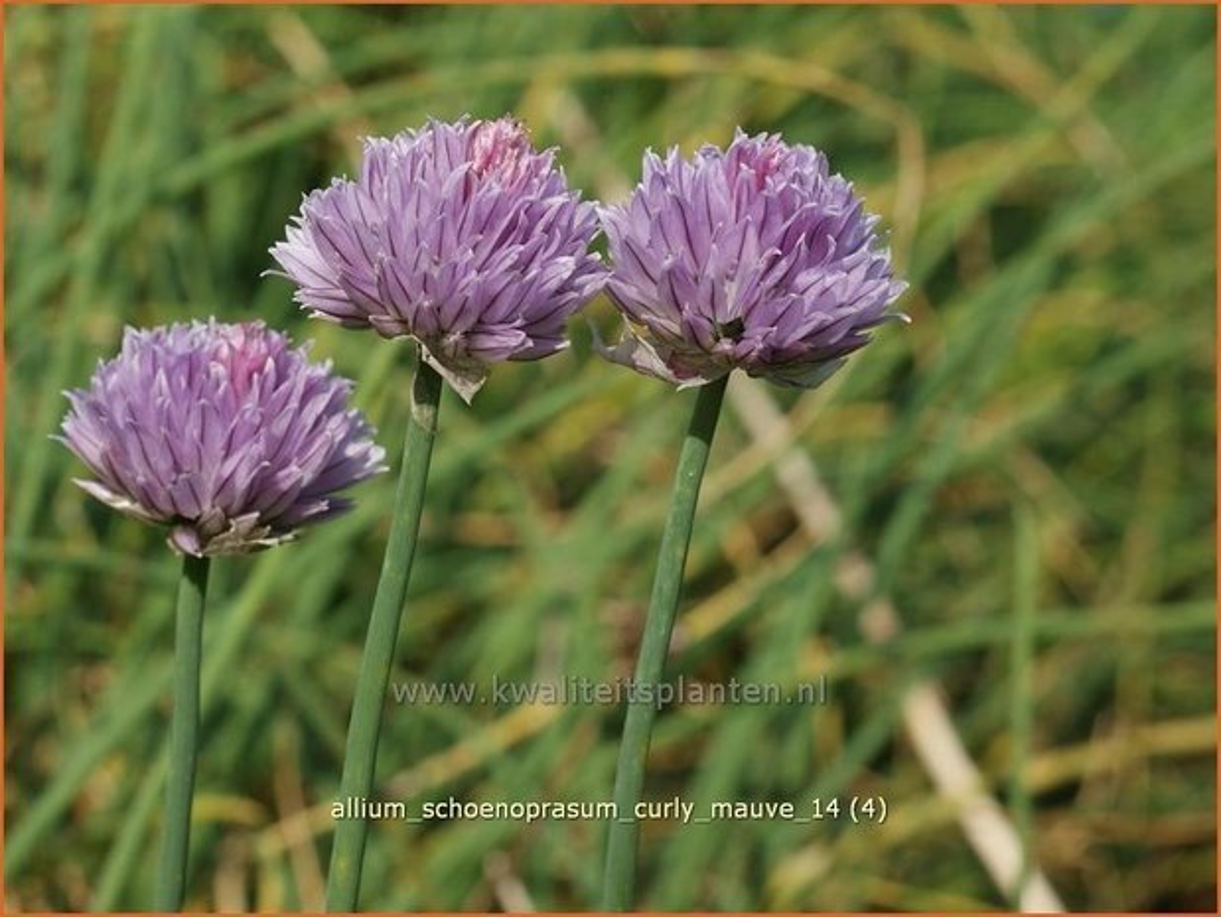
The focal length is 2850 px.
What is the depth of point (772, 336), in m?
0.28
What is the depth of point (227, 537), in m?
0.30
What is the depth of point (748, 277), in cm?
28.3
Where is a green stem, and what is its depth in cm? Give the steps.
Position in the image: (381, 639)
Opposite edges: (334, 908), (429, 367)
Apparent size = √((429 − 334)² + (908 − 367)²) = 549 px
Actual size ≈ 5.4 cm
Depth = focal length × actual size / apparent size = 2850 × 5.4 / 549 = 28.0 cm
